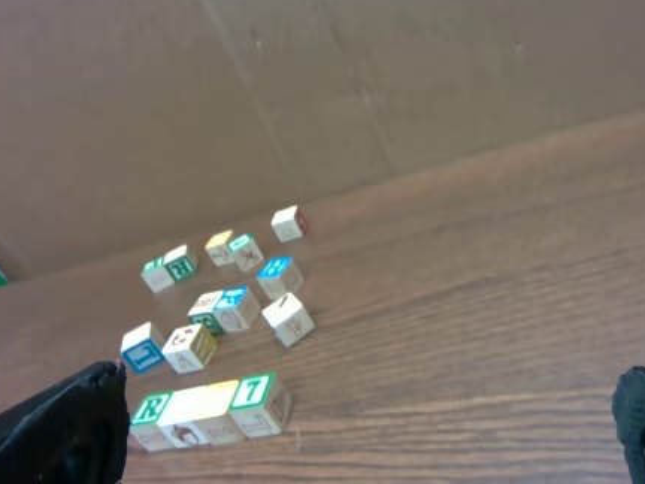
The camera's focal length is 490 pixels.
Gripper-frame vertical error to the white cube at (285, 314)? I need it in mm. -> It's 177 mm down.
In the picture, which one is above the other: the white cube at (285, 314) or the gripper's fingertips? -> The white cube at (285, 314) appears above the gripper's fingertips in the picture.
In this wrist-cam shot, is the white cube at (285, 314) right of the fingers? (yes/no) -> No.
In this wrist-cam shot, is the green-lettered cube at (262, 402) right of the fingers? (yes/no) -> No.
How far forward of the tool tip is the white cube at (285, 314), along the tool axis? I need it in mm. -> 265 mm or so.
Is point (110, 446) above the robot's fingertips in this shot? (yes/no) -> No.
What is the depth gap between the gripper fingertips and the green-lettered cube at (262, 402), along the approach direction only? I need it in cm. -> 17.2 cm or so.
